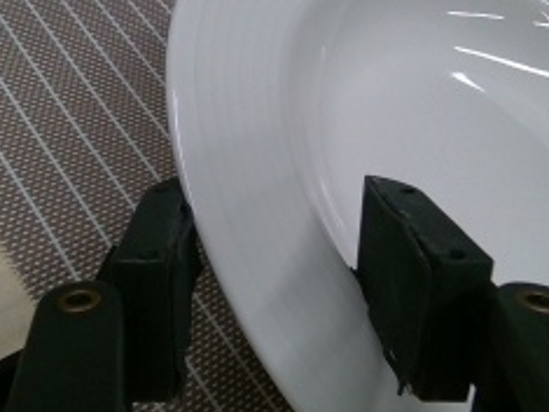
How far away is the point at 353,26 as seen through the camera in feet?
0.55

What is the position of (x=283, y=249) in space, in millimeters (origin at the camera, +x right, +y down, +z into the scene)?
(1, 8, 93)

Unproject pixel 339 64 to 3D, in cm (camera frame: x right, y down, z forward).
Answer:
(2.1, -4.5, 16.3)

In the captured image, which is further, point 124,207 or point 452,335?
point 124,207

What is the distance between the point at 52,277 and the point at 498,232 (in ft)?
0.45

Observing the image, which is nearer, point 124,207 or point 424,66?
point 124,207

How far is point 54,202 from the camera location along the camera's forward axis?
0.483 ft

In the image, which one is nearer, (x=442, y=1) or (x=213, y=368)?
(x=213, y=368)

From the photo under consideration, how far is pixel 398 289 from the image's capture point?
3.27 inches

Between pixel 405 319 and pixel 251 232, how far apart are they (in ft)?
0.10

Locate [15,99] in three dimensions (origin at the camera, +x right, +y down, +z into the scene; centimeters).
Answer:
(-8.6, -3.5, 16.1)

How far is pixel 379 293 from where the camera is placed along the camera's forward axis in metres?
0.09

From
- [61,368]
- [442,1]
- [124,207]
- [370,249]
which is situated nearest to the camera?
[61,368]

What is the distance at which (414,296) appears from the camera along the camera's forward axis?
78 millimetres

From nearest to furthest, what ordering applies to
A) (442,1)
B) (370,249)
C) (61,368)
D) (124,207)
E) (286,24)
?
(61,368), (370,249), (286,24), (124,207), (442,1)

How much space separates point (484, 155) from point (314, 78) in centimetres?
7.0

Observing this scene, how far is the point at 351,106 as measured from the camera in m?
0.16

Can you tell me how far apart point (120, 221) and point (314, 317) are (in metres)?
0.08

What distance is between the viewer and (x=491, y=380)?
73mm

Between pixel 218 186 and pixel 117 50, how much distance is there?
4.85 inches

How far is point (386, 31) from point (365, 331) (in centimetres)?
11.9

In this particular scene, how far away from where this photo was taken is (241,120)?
0.326 ft

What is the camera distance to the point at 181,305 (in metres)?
0.08
